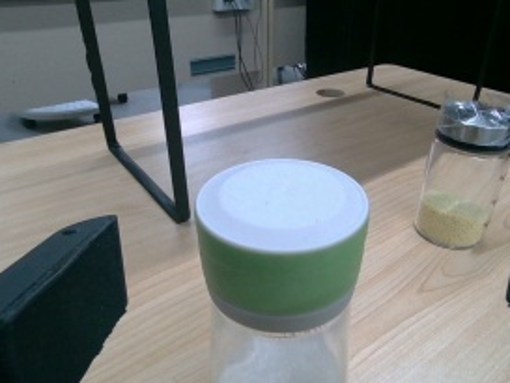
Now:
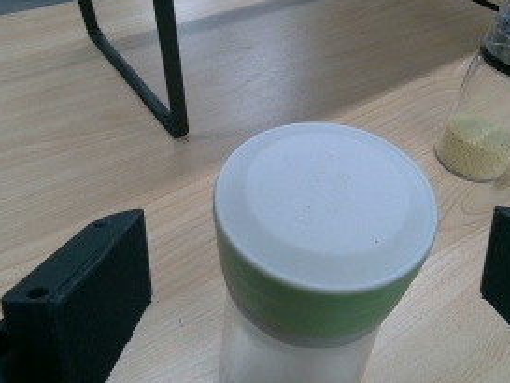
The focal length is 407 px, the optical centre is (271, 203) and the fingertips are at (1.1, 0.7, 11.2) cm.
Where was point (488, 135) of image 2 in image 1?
[457, 205]
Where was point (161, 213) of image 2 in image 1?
[162, 285]
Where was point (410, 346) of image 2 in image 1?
out of view
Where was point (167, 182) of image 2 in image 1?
[168, 258]
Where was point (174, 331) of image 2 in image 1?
out of view
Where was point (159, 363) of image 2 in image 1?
out of view
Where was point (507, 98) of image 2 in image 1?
[465, 170]
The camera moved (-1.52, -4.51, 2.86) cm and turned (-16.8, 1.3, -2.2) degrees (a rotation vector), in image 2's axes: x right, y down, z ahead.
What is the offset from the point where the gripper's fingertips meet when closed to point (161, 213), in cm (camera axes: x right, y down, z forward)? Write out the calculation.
In image 1: (162, 285)
Lens distortion: small
Corrected for the turn = (162, 285) rotated by (16.8, -1.3, 2.2) degrees = (153, 160)
Shift in y = 160 − 213 = -53 px
Pixels from centre = 160 − 203 = -43 px
Depth = (focal length × move down − pixels from centre × move ahead) / shift = (407 × (-4.51) − (-43) × 2.86) / (-53) = (-1835.57 − (-122.98)) / (-53) = -1712.59 / (-53) = 32.3 cm
Right of the camera = (x − centre x) × depth / focal length = (161 − 271) × 32.3 / 407 = -8.7 cm
Down from the camera = (y − centre y) × depth / focal length = (213 − 203) × 32.3 / 407 = 0.8 cm
Offset = (right, down, depth) − fingertips = (-8.7, 0.8, 32.3) − (1.1, 0.7, 11.2) = (-9.8, 0.1, 21.1) cm
Would closing now pinch that exact spot? no
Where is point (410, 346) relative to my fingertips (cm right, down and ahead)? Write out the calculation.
In image 1: out of view, so can't triangulate
Depth ≈ 26.0 cm
Right of the camera = (x − centre x) × depth / focal length = (410 − 271) × 26.0 / 407 = 8.9 cm
Down from the camera = (y − centre y) × depth / focal length = (346 − 203) × 26.0 / 407 = 9.1 cm
Offset = (right, down, depth) − fingertips = (8.9, 9.1, 26.0) − (1.1, 0.7, 11.2) = (7.8, 8.4, 14.8) cm
Would closing now pinch that exact spot? no
